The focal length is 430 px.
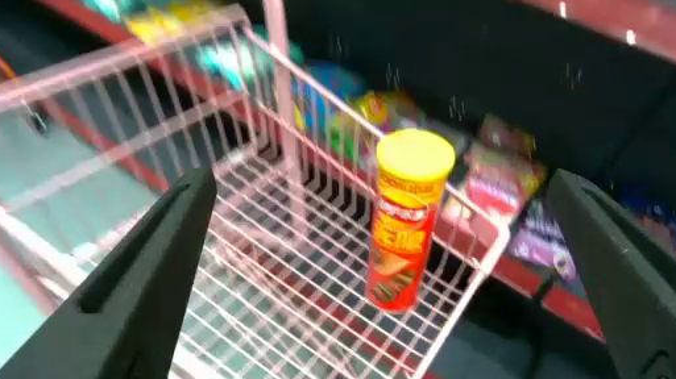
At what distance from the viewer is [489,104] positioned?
88.9cm

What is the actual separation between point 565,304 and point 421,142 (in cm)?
46.5

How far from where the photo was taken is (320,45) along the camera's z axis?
41.00 inches

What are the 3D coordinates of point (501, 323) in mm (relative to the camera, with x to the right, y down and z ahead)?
(409, 335, 1048)

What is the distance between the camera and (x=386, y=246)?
43.7cm

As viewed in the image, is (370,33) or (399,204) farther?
(370,33)

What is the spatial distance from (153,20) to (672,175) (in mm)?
1161

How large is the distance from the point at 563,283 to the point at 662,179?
0.32m

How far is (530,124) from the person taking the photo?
0.86m

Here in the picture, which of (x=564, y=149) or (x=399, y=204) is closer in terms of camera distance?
(x=399, y=204)

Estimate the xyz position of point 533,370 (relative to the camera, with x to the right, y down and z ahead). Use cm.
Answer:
(46.4, 43.2, 99.1)

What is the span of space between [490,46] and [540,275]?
17.40 inches

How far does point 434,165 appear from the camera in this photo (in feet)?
1.25

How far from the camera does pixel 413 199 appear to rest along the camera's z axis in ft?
1.28

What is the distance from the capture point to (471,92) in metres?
0.90

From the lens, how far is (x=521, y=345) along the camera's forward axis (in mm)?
1030
